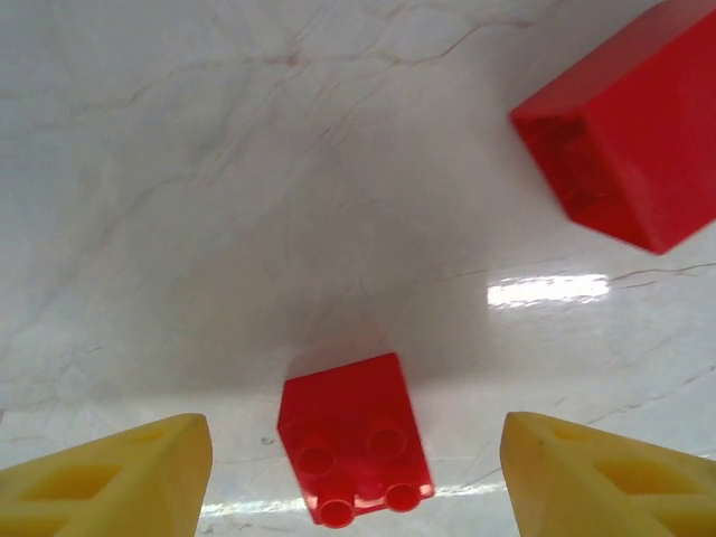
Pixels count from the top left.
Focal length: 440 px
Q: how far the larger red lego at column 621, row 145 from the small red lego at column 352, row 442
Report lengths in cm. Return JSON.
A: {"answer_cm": 8.1}
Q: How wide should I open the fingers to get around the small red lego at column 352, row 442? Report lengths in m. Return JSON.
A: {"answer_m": 0.030}
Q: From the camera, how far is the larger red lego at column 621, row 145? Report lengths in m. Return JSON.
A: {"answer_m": 0.075}
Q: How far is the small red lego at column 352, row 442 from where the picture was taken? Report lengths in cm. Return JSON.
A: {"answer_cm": 10.1}
